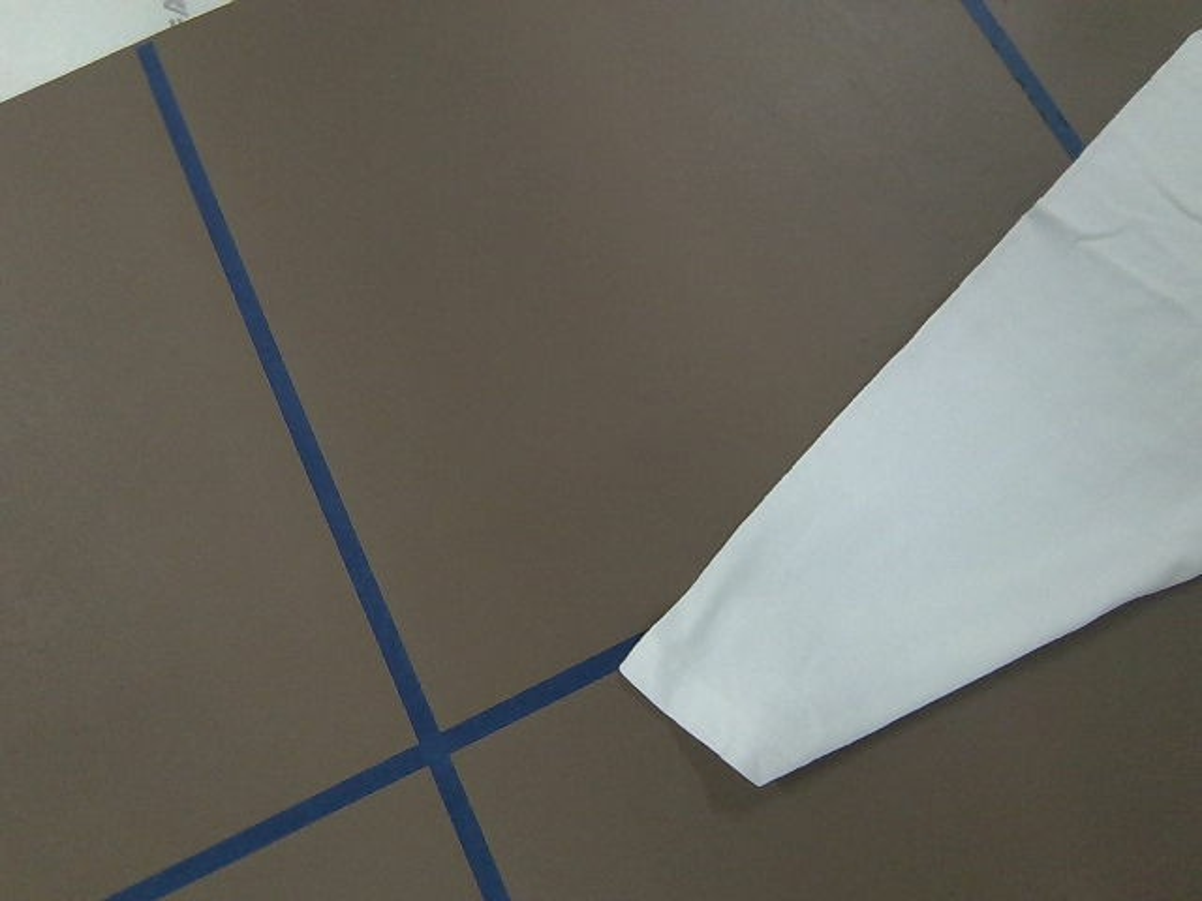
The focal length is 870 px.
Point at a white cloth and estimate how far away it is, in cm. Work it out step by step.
Position in the image: (1003, 488)
Edge pixels: (905, 347), (1164, 587)
Apparent span = sqrt((1164 - 905)**2 + (587 - 347)**2) = 353 px
True span ~ 15.3 cm
Distance from the camera = focal length * true span / apparent span = 870 * 15.3 / 353 = 37.7 cm
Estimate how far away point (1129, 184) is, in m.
0.426
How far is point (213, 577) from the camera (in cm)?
39.8
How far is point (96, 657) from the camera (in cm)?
39.1
